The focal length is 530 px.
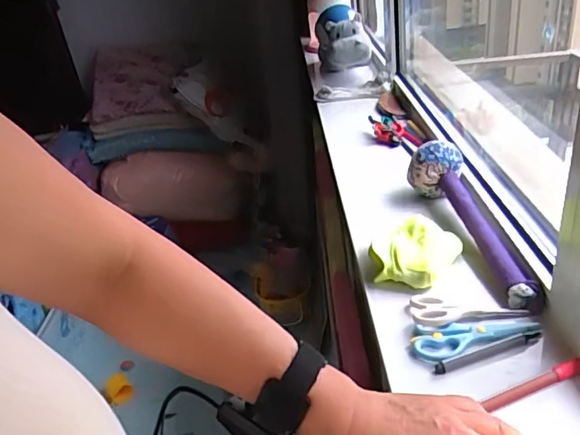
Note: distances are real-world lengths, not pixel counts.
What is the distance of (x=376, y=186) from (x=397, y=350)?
2.874 feet

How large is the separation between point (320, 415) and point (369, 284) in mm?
292

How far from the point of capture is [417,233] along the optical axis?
0.672 meters

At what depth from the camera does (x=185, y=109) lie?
221.2 cm

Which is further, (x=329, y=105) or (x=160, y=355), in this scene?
(x=329, y=105)

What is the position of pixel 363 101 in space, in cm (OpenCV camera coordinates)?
(17.0, -26.6, 122.9)

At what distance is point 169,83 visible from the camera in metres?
2.188

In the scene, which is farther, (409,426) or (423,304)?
(423,304)

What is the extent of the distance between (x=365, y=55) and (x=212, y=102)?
1.030 meters

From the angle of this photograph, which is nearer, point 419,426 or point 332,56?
point 419,426

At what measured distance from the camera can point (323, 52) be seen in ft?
4.732

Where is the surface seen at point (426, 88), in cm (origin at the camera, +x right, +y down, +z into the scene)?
(29.8, -28.0, 116.3)

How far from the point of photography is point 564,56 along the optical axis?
177.8 cm

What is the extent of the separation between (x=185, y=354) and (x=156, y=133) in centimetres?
204.1

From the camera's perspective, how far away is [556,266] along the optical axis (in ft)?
1.822

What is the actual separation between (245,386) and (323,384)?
0.059 metres

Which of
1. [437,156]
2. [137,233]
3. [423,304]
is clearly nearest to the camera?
[137,233]

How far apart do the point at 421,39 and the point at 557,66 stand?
0.729 m

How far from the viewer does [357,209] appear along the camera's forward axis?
1.478 meters

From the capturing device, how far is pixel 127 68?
2.357 metres

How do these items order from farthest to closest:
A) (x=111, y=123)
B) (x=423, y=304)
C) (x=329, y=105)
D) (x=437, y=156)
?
(x=111, y=123), (x=329, y=105), (x=437, y=156), (x=423, y=304)

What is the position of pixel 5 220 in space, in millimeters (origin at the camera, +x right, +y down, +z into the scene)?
(-132, 1, 248)

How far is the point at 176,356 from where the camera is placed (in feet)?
1.271
